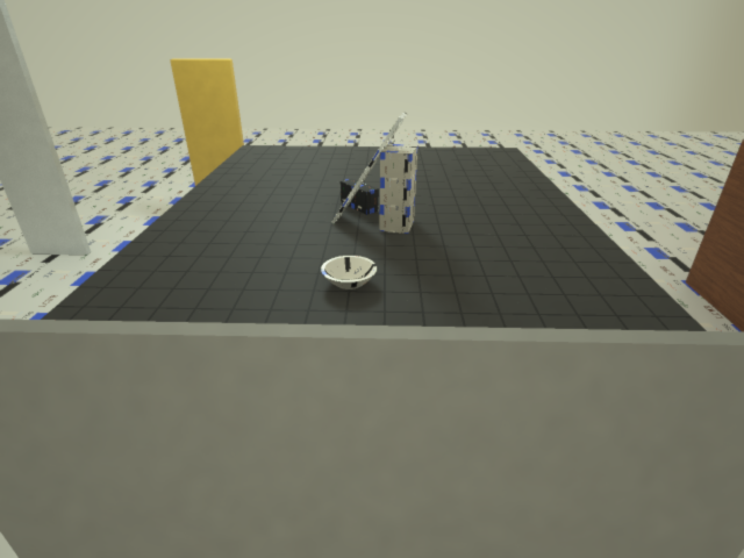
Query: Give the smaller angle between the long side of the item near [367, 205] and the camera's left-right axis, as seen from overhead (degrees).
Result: 51 degrees
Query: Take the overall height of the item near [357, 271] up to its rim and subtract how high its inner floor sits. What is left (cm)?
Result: 2.3 cm
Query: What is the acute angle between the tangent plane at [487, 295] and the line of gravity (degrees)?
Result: 90 degrees
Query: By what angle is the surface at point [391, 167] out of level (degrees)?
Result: 90 degrees
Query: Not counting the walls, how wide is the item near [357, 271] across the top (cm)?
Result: 7.7 cm
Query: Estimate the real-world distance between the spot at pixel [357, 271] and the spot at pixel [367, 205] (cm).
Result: 26.6 cm
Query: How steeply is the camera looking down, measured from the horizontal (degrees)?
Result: 30 degrees
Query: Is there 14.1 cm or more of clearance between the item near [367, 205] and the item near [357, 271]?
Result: Yep
